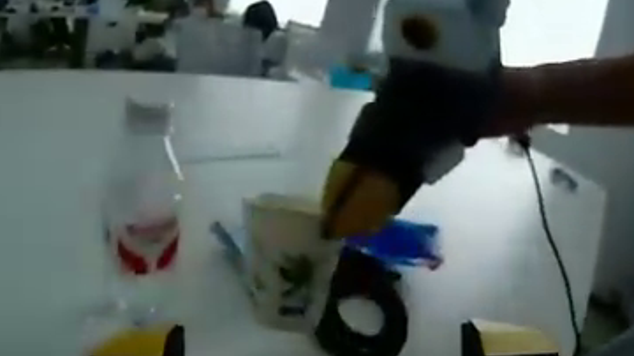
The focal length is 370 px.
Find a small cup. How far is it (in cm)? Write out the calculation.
Pixel: (289, 256)
Edge pixels: (245, 262), (337, 262)
Size in the image = 337 - 245 = 92 px
Real size ≈ 5.7 cm
Distance = focal length * real size / size in the image = 370 * 5.7 / 92 = 22.9 cm
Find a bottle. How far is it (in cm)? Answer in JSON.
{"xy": [145, 180], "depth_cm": 20.8}
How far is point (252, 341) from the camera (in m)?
0.280
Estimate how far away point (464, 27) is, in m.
0.204
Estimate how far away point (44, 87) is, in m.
0.680
